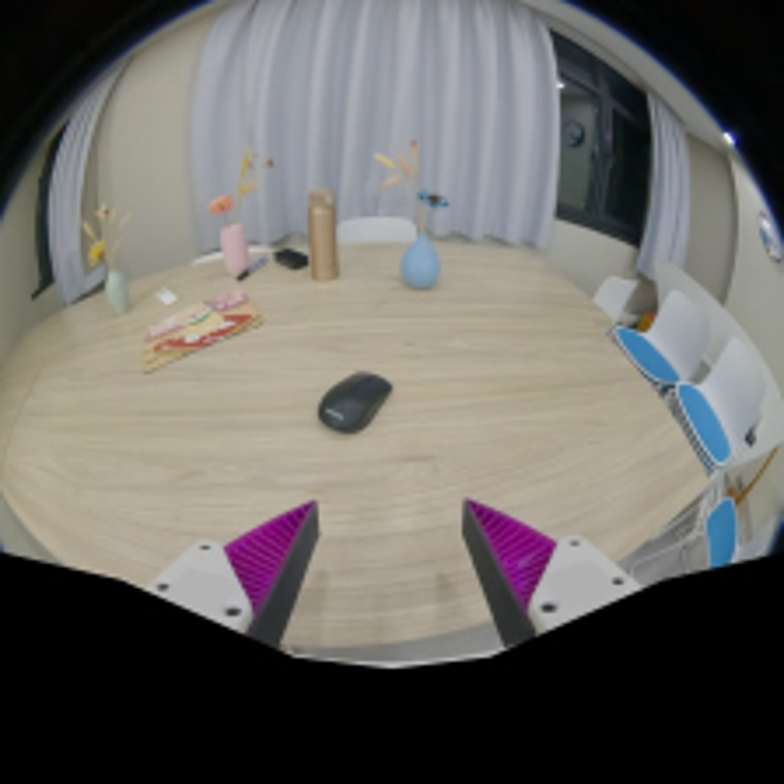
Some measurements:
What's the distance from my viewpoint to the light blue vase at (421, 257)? 59.5 cm
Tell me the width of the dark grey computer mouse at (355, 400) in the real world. 6.0 cm
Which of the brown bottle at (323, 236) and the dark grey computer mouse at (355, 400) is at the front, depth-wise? The dark grey computer mouse
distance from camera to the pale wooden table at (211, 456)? 31.2 cm
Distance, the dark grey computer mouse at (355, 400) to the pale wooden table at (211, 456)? 18.9 cm
